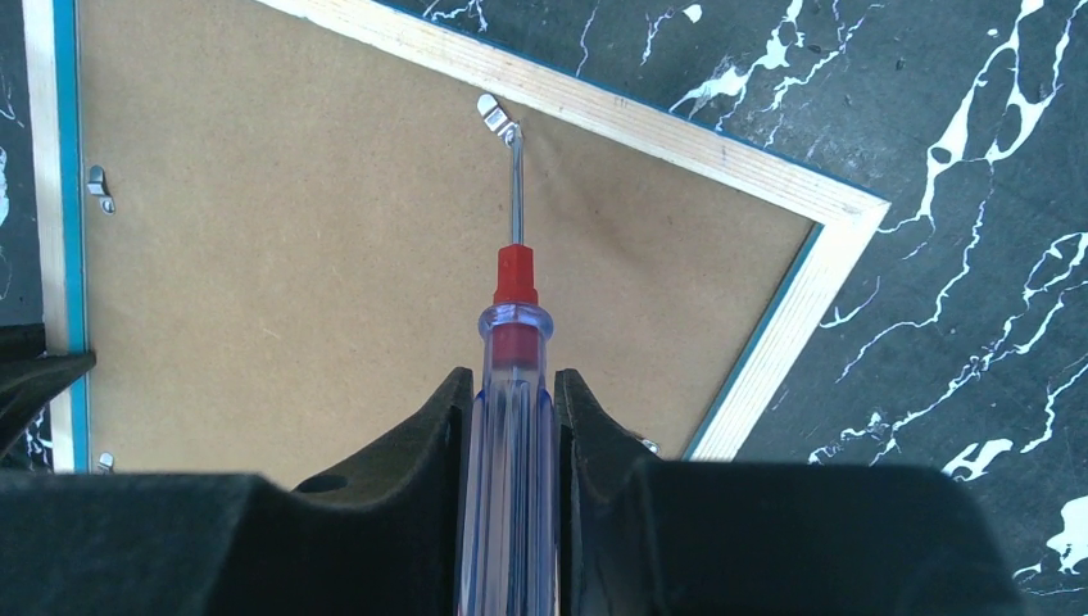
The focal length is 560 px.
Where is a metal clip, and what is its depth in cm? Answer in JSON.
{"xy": [96, 176], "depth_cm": 25.9}
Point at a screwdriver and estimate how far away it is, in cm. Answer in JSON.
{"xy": [508, 548], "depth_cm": 11.2}
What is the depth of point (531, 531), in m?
0.115
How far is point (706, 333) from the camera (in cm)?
21.8
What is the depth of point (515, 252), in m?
0.156
